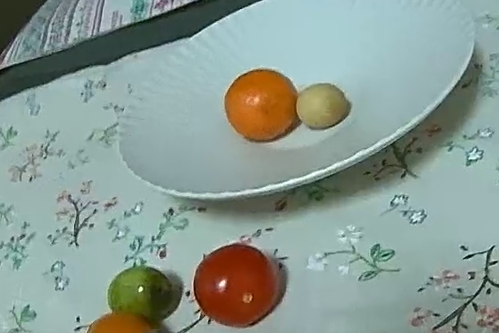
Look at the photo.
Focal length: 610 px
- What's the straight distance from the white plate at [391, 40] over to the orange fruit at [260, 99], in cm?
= 9.1
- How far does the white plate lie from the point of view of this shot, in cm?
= 35.9
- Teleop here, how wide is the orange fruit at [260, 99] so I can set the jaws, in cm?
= 4.0
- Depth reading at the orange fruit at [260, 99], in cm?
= 32.8
